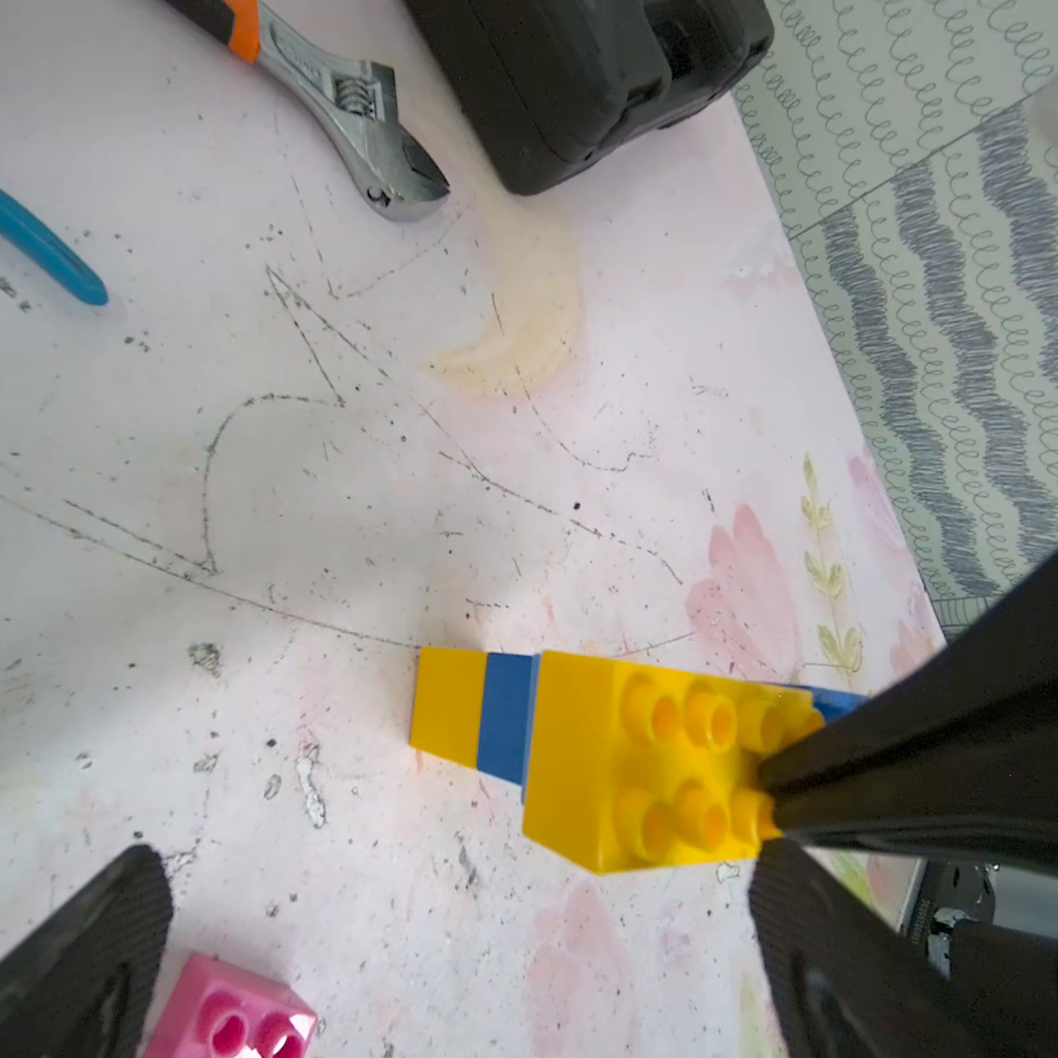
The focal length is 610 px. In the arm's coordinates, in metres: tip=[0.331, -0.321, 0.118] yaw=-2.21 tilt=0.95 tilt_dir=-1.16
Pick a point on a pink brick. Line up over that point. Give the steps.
Pink brick: pixel (232, 1033)
Spot straight below the gripper: (255, 818)
Offset right in the picture ≈ -0.008 m
Offset up in the picture ≈ -0.042 m
Picture right, in the arm's axes = (cos(yaw), sin(yaw)) = (cos(-2.21), sin(-2.21)) = (-0.597, -0.803)
Picture up, in the arm's axes = (-sin(yaw), cos(yaw)) = (0.803, -0.597)
Move = offset right × picture right + offset up × picture up = -0.008 × (-0.597, -0.803) + (-0.042) × (0.803, -0.597) = (-0.029, 0.031) m
Goal = tip + move = (0.331, -0.321) + (-0.029, 0.031) = (0.302, -0.290) m
Distance to move = √((-0.029)² + 0.031²) = 0.042 m
Lined up to begin with (within 0.02 m)? 0.042 ≥ 0.02, so no
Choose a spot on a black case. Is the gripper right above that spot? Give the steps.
Black case: pixel (566, 74)
Spot straight below the gripper: (255, 818)
Offset right in the picture ≈ 0.078 m
Offset up in the picture ≈ 0.259 m
Picture right, in the arm's axes = (cos(yaw), sin(yaw)) = (cos(-2.21), sin(-2.21)) = (-0.597, -0.803)
Picture up, in the arm's axes = (-sin(yaw), cos(yaw)) = (0.803, -0.597)
Move = offset right × picture right + offset up × picture up = 0.078 × (-0.597, -0.803) + 0.259 × (0.803, -0.597) = (0.161, -0.217) m
Goal = tip + move = (0.331, -0.321) + (0.161, -0.217) = (0.492, -0.538) m
Distance to move = √(0.161² + (-0.217)²) = 0.270 m
Lined up (within 0.02 m)? 0.270 ≥ 0.02, so no
